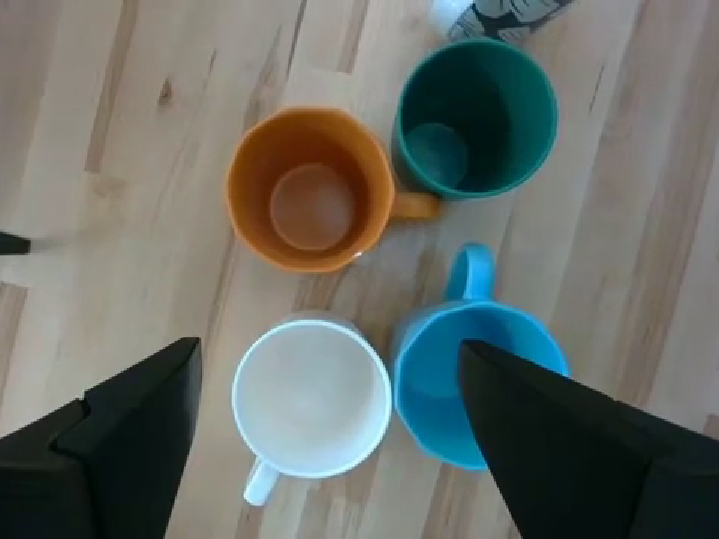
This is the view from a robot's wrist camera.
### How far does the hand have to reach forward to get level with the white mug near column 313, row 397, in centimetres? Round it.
18 centimetres

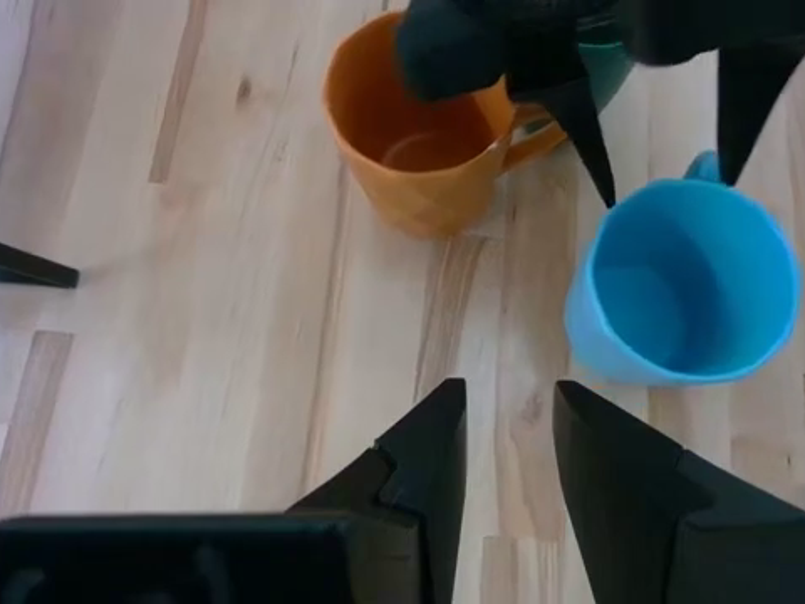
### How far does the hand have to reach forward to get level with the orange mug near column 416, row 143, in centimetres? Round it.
25 centimetres

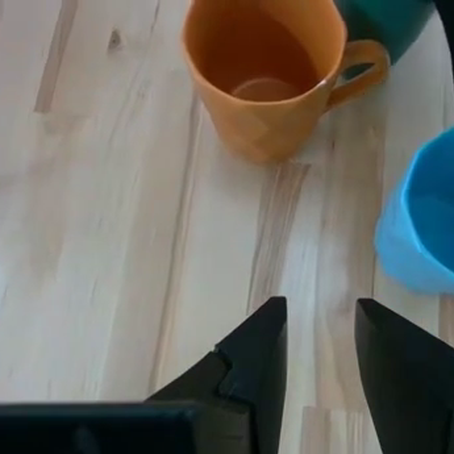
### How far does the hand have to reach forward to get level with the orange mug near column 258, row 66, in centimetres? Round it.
23 centimetres

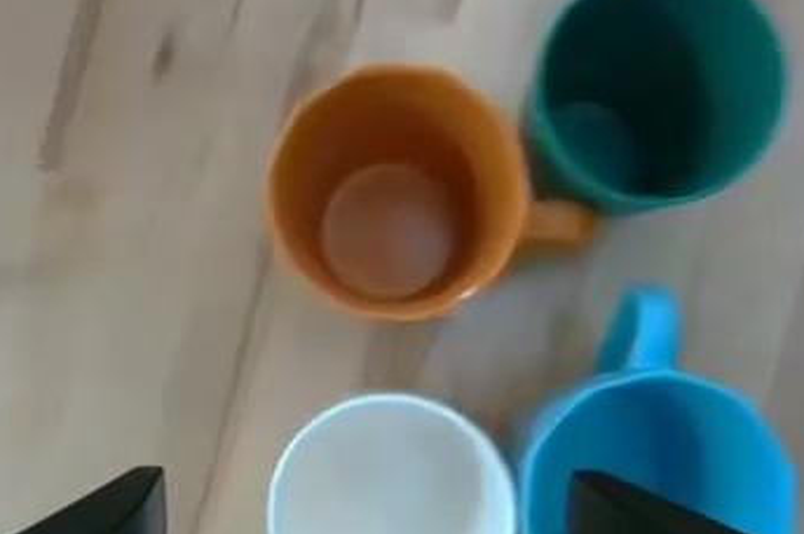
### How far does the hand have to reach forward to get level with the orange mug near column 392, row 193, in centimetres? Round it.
25 centimetres

